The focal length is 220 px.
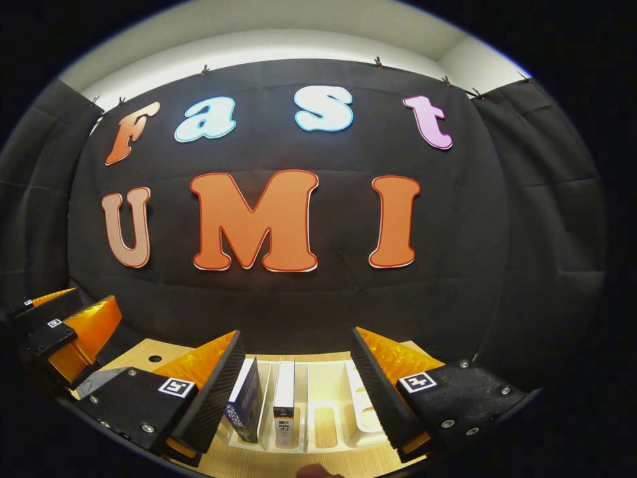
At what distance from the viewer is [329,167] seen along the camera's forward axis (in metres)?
0.57

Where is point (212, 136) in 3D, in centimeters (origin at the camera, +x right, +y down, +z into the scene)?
(-32.0, -37.1, 53.6)

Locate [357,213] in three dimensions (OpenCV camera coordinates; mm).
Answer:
(113, -82, 597)

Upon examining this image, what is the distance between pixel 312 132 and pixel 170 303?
31.44 inches

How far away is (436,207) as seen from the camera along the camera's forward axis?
63.7 centimetres

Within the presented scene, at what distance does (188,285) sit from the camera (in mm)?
582

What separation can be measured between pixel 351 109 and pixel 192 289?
0.85 meters

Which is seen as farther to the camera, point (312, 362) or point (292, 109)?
point (292, 109)

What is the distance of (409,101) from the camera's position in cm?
58.8

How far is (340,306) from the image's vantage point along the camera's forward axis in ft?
2.11

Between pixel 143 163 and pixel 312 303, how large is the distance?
2.600 feet

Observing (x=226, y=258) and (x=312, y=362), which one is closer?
(x=312, y=362)

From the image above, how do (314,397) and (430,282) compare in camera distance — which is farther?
(430,282)

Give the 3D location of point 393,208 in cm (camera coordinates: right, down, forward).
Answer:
(22.6, -10.2, 60.9)

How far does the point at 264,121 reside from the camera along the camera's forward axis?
0.55 metres

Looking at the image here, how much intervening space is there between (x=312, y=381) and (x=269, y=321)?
0.977 ft

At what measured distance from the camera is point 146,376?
51 mm

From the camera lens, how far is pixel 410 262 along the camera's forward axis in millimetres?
646

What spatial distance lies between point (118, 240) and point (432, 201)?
44.28 inches

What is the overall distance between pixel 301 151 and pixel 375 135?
24.5cm

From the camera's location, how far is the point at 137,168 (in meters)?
0.51
